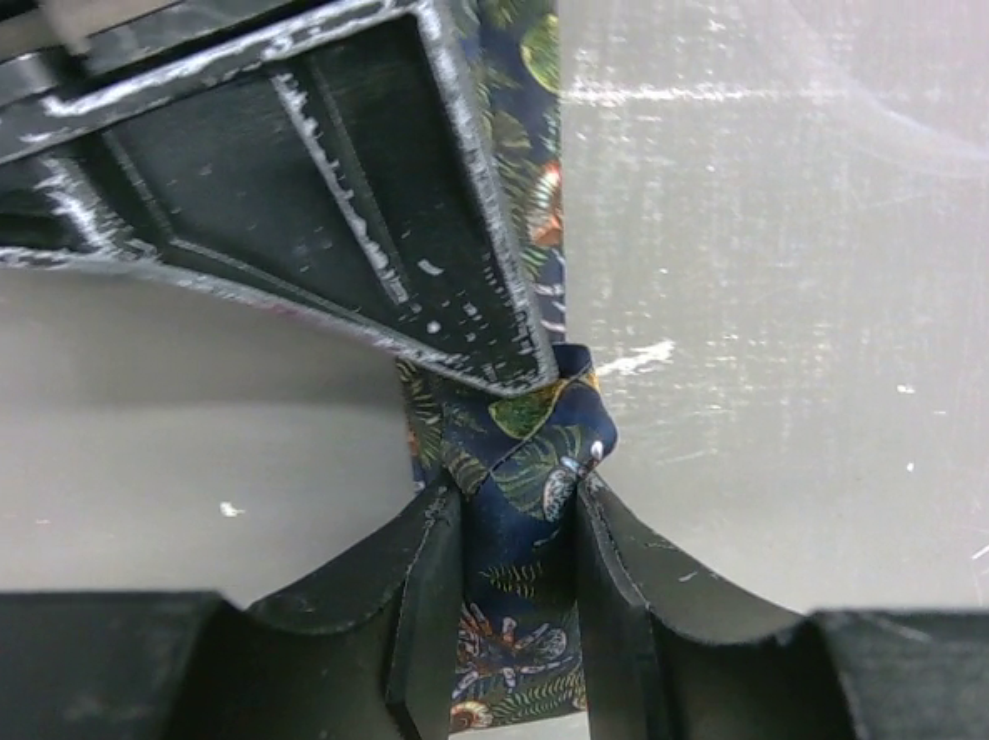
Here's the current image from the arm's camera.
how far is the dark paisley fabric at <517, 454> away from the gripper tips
Estimated at 0.023 m.
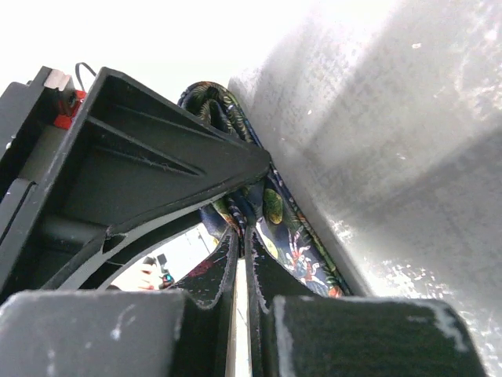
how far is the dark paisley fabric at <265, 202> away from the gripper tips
Estimated at 0.020 m.
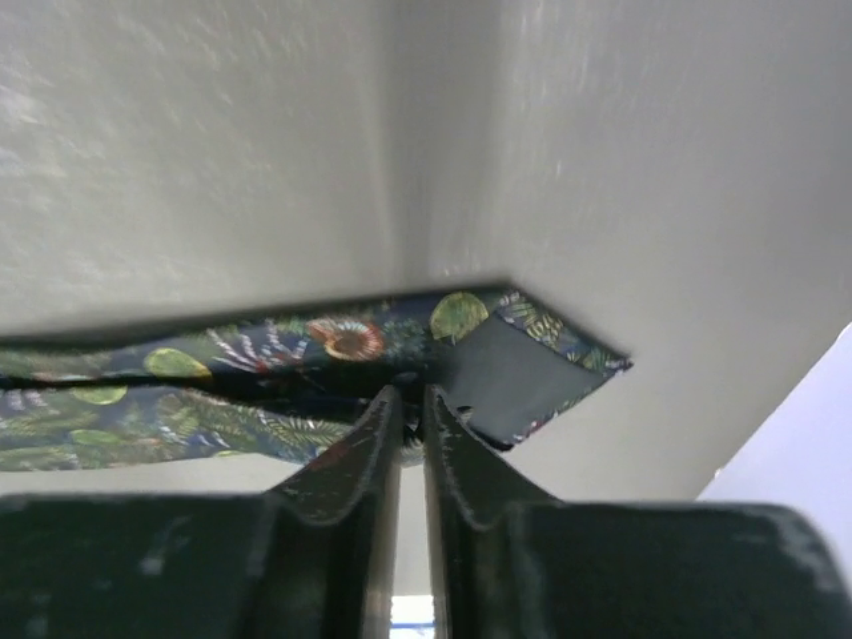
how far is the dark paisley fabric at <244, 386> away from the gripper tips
Estimated at 0.056 m.
